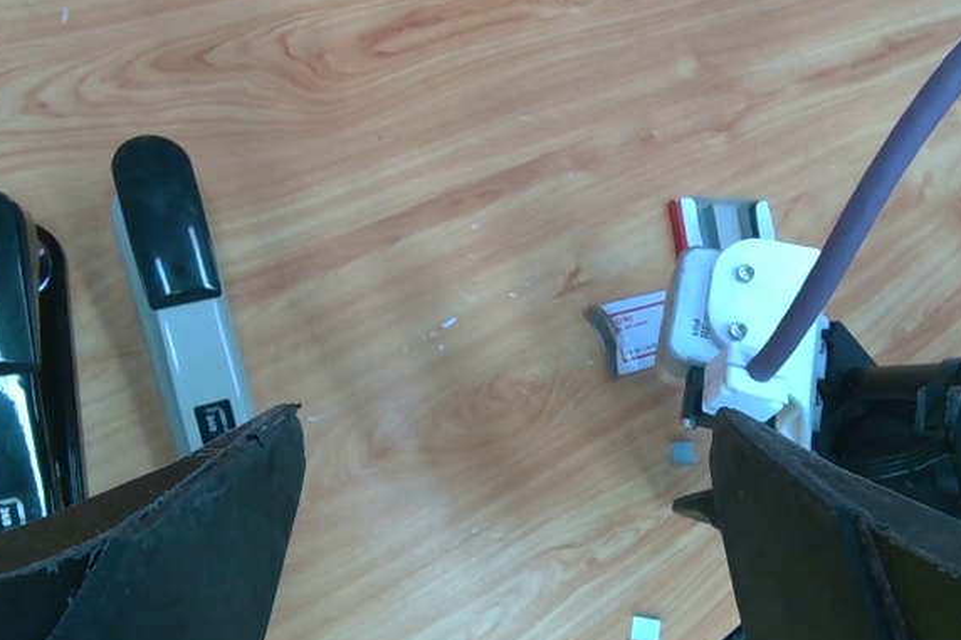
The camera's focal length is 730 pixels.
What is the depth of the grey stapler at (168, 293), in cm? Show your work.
Actual span: about 3.2 cm
Edges: (134, 302), (220, 280)
Span in pixels = sqrt((220 - 134)^2 + (302 - 280)^2) = 89 px
Depth = focal length * actual span / span in pixels = 730 * 3.2 / 89 = 26.2 cm
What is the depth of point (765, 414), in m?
0.208
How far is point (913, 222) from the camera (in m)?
0.515
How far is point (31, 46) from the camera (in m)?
0.311
